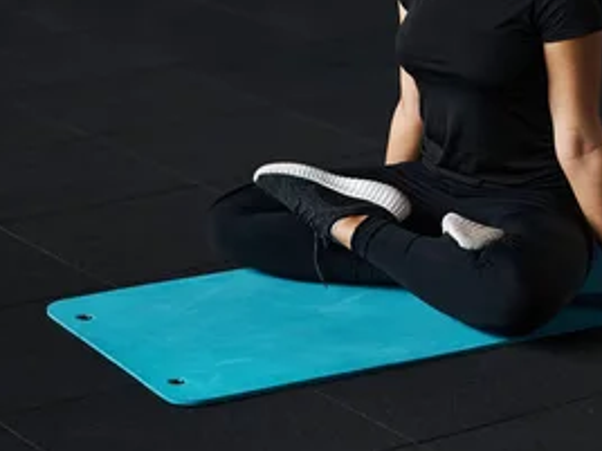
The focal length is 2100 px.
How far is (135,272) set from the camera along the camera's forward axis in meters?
3.31

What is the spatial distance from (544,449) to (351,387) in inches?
12.4

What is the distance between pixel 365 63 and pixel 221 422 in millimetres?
1853

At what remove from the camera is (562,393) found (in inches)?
112

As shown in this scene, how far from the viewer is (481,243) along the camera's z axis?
9.72 feet

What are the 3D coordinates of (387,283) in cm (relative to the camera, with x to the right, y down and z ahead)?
(13, 9, 319)

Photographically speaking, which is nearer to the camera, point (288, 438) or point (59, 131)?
point (288, 438)

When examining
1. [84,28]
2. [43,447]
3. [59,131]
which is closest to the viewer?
[43,447]

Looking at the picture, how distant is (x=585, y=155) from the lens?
9.83 ft

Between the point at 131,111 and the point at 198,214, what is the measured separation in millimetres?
662

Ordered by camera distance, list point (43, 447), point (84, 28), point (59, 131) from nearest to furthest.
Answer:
point (43, 447)
point (59, 131)
point (84, 28)

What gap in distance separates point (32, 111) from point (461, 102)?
1333 millimetres

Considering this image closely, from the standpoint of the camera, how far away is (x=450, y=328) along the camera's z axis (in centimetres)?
304

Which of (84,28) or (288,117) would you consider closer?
(288,117)

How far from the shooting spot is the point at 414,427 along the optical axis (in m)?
2.75

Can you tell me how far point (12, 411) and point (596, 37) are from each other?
38.1 inches

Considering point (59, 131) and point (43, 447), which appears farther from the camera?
point (59, 131)

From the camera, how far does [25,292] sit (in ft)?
10.6

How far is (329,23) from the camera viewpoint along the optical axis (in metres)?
4.86

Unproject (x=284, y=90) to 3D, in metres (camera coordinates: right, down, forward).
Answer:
(-0.03, -0.28, 4.30)

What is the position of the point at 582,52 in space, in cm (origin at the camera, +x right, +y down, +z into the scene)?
(40, -25, 297)

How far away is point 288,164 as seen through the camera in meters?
3.23

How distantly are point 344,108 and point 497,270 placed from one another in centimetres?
129
